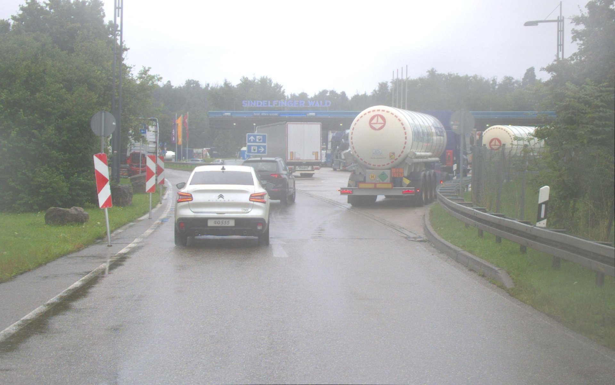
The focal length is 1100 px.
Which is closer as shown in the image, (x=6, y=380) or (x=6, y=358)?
(x=6, y=380)

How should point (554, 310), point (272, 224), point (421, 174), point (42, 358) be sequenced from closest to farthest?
1. point (42, 358)
2. point (554, 310)
3. point (272, 224)
4. point (421, 174)

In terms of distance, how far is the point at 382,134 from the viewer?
35158mm

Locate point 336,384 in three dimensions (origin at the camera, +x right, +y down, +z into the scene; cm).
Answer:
(22, 139, 785)

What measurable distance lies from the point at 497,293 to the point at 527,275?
0.46 metres

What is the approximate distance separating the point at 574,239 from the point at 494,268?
1.65 m

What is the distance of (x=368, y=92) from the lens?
35334 millimetres

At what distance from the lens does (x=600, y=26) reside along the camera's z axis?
2592 cm

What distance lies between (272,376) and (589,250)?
7545 mm

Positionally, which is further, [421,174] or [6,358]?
[421,174]

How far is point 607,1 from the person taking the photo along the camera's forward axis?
26.9m

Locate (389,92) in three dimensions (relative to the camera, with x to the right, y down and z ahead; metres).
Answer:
(2.69, -3.04, 35.19)

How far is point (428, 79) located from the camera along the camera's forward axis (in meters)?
35.0

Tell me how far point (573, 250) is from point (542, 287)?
1052 mm

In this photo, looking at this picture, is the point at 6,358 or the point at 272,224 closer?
the point at 6,358

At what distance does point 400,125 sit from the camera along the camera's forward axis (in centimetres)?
3505

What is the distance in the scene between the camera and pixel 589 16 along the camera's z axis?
27.8 metres

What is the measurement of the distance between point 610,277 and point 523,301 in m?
1.07

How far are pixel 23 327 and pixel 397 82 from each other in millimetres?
26455

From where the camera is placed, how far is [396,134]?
115 feet

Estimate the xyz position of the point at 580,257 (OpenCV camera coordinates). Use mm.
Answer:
(3631, 901, 14506)

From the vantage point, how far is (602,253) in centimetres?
1189

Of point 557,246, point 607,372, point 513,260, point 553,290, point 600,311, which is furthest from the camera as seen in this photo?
point 513,260
